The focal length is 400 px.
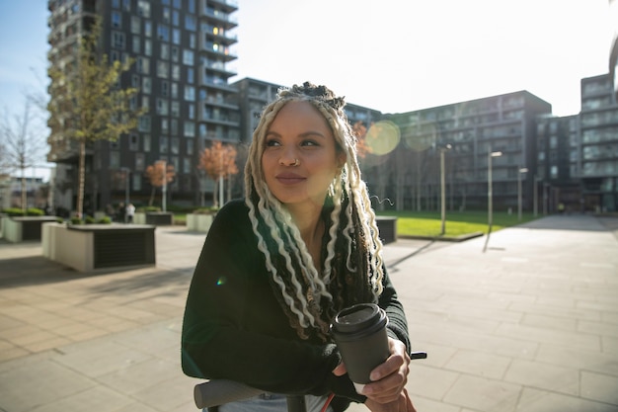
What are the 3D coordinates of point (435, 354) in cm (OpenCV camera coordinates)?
(135, 158, 428)

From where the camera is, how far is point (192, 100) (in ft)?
214

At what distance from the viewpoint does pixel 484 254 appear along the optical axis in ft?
43.3

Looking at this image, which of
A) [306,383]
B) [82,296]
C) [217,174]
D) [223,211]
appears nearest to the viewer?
[306,383]

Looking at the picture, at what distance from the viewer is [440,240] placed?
1772cm

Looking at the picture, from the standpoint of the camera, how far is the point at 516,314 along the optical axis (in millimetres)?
5891

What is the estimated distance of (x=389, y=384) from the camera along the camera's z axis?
100 centimetres

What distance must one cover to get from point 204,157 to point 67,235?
30.0m

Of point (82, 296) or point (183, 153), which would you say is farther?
point (183, 153)

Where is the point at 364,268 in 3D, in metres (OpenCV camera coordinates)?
(0.21, 0.23, 1.48)

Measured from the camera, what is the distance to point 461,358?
4168 millimetres

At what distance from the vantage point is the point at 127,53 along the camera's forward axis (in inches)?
2288

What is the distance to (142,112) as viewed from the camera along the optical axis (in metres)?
16.2

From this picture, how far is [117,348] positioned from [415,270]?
7.35 meters

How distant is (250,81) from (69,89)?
2351 inches

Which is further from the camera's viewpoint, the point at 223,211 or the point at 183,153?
the point at 183,153

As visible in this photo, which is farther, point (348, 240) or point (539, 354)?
point (539, 354)

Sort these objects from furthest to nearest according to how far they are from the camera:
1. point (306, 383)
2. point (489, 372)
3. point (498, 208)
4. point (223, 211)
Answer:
point (498, 208) > point (489, 372) > point (223, 211) > point (306, 383)

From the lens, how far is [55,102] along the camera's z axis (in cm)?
1483

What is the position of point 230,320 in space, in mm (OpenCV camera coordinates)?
(-233, 341, 1192)

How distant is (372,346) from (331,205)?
2.25ft

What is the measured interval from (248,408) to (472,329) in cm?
453

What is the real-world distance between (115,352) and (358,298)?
3.85 metres
